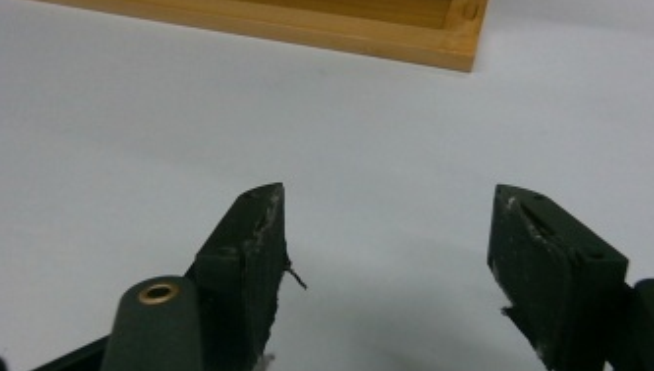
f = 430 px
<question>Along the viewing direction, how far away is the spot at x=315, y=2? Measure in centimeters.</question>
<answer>25.7 cm</answer>
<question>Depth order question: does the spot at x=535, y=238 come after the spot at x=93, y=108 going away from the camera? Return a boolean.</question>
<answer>False</answer>
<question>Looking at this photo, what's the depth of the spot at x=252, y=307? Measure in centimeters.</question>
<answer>7.4 cm</answer>
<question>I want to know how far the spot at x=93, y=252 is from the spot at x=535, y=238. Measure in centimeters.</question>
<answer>14.7 cm</answer>
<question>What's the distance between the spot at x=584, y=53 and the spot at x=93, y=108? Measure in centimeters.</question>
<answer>25.2 cm</answer>
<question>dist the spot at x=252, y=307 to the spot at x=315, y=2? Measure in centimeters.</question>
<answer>22.5 cm</answer>
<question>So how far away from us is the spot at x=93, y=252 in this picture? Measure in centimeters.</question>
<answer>15.8 cm</answer>
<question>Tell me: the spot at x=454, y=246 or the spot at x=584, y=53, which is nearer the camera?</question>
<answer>The spot at x=454, y=246</answer>
